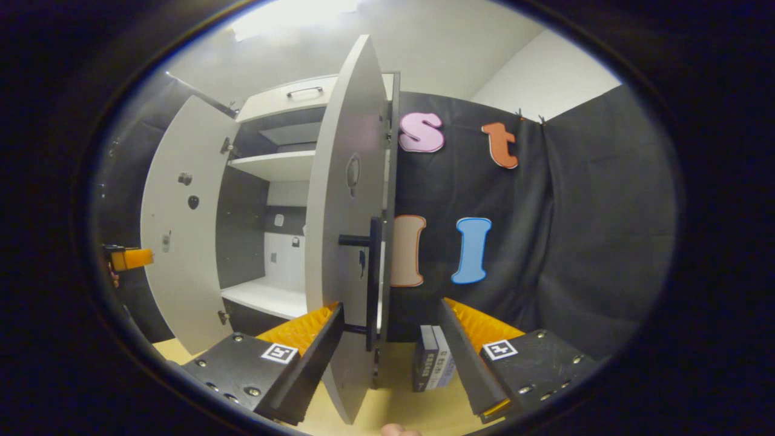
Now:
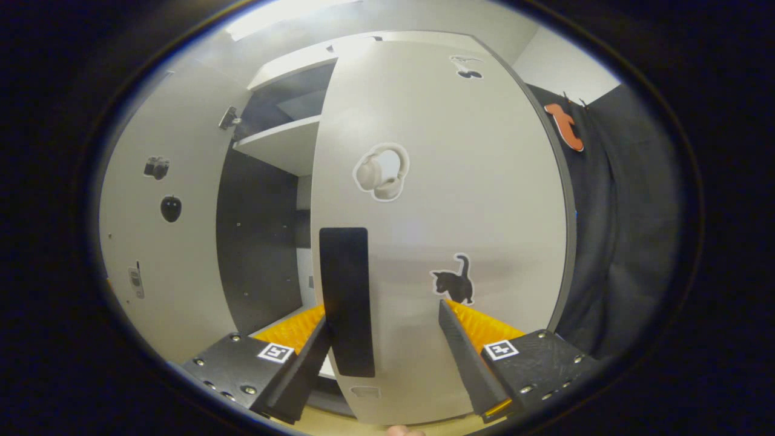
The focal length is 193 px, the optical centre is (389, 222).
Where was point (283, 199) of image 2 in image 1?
[257, 197]
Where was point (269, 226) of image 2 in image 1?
[247, 216]
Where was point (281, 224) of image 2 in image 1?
[255, 215]
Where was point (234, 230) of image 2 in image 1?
[226, 217]
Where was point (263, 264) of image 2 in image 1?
[241, 241]
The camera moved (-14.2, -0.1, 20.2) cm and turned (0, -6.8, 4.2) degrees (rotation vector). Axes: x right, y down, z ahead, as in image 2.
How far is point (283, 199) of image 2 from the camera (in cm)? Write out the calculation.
Match in image 1: (257, 197)
Lens distortion: too large to triangulate
Depth ~ 42.9 cm
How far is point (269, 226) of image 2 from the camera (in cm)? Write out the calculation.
Match in image 1: (247, 216)
Lens distortion: too large to triangulate
Depth ~ 37.4 cm
